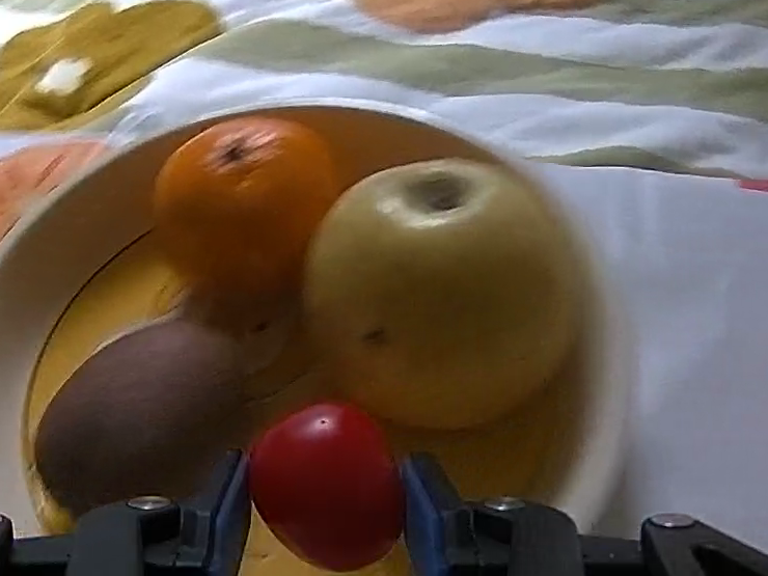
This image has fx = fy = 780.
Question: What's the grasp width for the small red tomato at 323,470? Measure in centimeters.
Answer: Approximately 2.5 centimetres

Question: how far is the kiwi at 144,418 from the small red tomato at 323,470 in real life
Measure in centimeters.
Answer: Approximately 7.4 centimetres

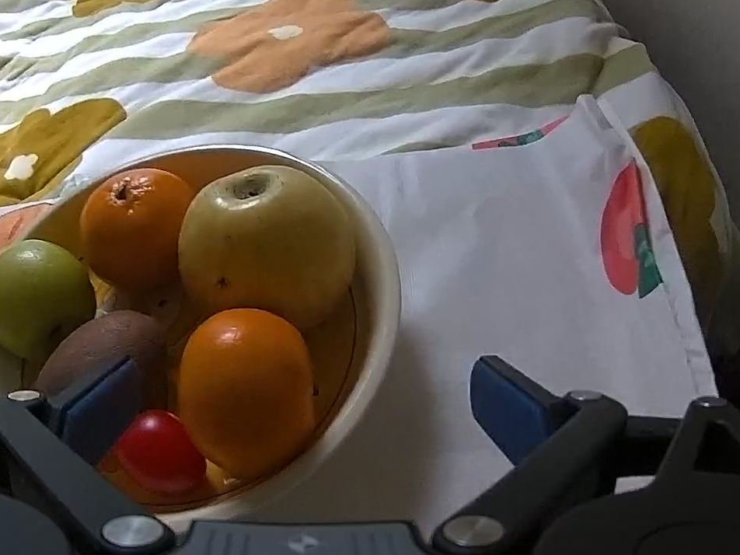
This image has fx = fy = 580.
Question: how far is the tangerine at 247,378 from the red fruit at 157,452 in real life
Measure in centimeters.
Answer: Approximately 5.2 centimetres

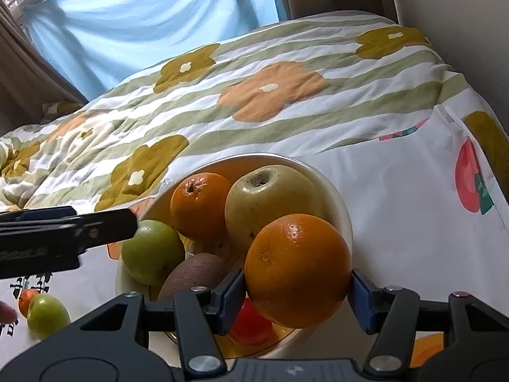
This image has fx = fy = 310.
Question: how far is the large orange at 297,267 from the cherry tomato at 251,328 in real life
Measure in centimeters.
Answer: Approximately 9.7 centimetres

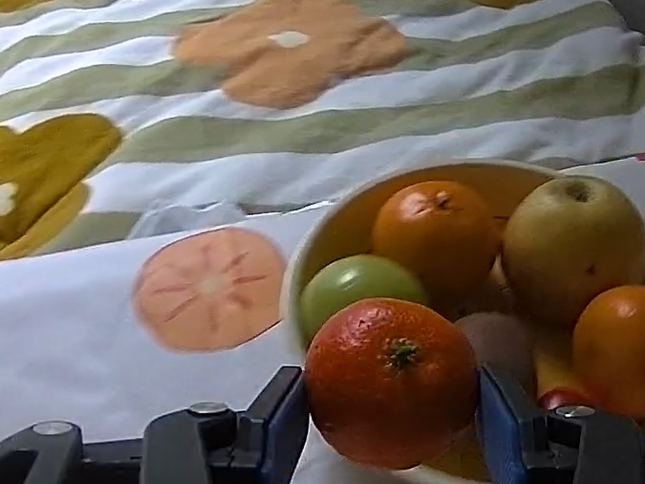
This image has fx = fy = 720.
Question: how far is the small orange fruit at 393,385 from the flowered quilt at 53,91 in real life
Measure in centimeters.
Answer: Approximately 79.2 centimetres

